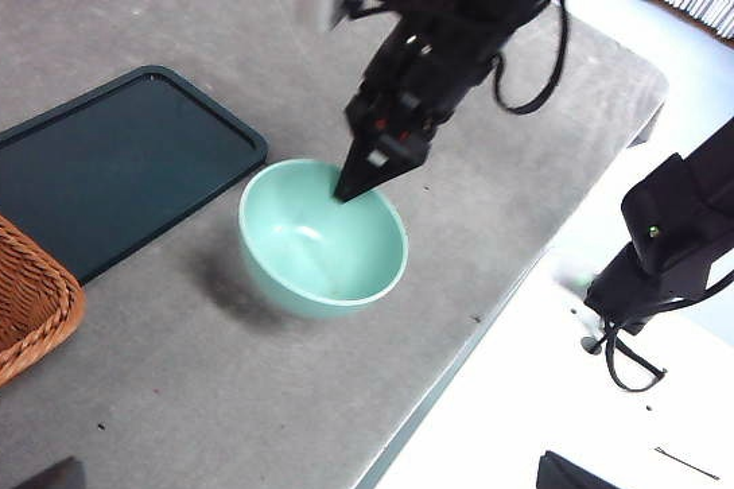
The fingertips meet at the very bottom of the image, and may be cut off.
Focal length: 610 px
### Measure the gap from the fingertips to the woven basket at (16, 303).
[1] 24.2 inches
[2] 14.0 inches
2

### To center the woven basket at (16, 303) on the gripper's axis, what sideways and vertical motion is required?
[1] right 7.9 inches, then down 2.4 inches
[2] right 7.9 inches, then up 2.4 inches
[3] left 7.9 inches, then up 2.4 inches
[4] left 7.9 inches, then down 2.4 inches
4

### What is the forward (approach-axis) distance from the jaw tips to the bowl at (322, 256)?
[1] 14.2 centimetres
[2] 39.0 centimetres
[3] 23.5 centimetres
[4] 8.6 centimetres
2

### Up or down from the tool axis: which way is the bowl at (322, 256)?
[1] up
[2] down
2

